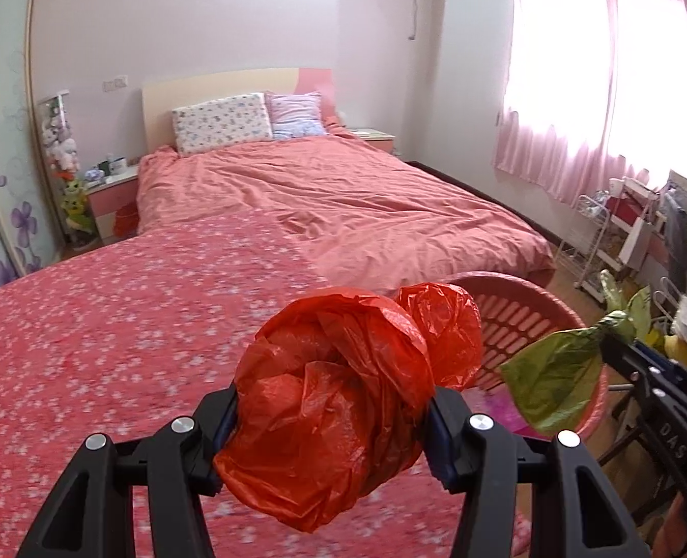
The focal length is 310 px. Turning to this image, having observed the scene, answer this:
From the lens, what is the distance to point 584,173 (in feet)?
5.398

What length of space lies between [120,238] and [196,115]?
3.135 feet

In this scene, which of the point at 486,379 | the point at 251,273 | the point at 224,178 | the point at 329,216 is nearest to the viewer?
the point at 251,273

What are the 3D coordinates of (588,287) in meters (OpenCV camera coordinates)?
(1.589, 0.046, 1.577)

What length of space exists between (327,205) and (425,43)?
2.637 m

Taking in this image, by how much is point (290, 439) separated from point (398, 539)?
15.8 cm

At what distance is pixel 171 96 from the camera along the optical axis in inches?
65.75

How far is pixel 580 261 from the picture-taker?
1822 mm

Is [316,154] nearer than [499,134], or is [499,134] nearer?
[316,154]

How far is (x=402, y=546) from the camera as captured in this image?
14.8 centimetres

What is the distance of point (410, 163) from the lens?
3.233 metres

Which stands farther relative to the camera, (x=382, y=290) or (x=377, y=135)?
(x=377, y=135)

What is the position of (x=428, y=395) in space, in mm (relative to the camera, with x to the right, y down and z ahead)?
(26, 35, 88)

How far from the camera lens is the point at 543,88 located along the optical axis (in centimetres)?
172.5

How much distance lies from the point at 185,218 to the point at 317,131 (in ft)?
4.736

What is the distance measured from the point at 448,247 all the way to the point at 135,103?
2.242 m

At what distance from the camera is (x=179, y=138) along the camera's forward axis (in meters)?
1.707

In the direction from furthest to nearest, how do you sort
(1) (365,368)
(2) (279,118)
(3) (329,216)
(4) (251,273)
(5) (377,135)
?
(5) (377,135) → (2) (279,118) → (3) (329,216) → (4) (251,273) → (1) (365,368)

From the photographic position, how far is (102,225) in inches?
63.80

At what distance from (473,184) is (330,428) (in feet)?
9.965

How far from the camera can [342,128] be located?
226.8cm

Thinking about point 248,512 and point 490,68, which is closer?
point 248,512

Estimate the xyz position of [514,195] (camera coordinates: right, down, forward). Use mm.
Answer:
(1471, -721, 2353)
